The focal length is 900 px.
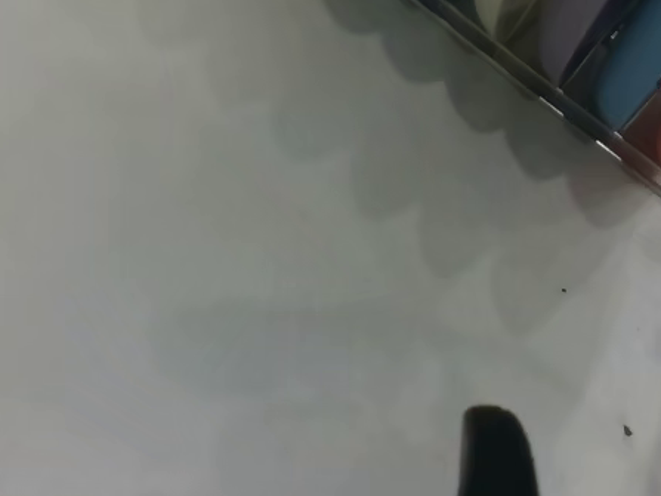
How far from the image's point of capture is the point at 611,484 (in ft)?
1.111

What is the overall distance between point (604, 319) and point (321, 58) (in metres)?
0.169

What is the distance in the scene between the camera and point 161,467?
10.89 inches

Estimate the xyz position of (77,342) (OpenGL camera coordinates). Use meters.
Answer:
(-0.079, -0.030, -0.288)

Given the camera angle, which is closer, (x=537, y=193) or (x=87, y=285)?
(x=87, y=285)

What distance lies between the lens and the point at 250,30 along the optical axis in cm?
40.0

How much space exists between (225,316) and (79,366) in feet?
0.173

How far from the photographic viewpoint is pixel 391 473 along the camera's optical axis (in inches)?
12.01

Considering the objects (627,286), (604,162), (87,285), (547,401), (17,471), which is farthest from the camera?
(604,162)

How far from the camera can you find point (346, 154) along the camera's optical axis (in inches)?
14.99

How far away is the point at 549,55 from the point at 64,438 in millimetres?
262

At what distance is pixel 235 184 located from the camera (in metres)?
0.349

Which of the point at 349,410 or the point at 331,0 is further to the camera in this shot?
the point at 331,0

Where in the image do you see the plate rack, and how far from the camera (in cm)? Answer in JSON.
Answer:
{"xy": [617, 144], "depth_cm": 44.8}

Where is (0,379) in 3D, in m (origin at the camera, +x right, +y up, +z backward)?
(-0.098, -0.039, -0.273)

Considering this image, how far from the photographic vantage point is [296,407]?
0.305 m

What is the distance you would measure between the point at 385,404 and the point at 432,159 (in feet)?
0.418

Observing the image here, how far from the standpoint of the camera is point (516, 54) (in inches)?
17.68
